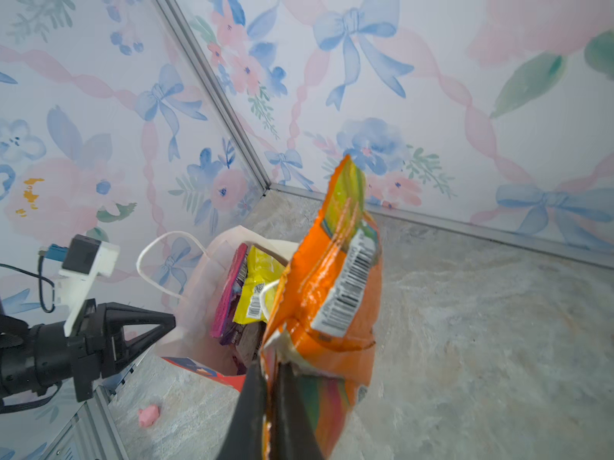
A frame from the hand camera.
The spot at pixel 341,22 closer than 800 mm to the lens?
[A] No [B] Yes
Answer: [B]
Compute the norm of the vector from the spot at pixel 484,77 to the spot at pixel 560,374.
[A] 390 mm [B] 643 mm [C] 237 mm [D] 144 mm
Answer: [A]
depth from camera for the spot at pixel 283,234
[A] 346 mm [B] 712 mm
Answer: [B]
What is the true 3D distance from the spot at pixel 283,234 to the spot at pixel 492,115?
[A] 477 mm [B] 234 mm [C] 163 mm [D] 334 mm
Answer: [A]
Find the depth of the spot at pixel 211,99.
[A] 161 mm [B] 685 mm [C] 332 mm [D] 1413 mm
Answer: [B]
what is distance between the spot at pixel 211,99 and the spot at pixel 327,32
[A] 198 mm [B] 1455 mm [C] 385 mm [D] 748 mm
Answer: [C]
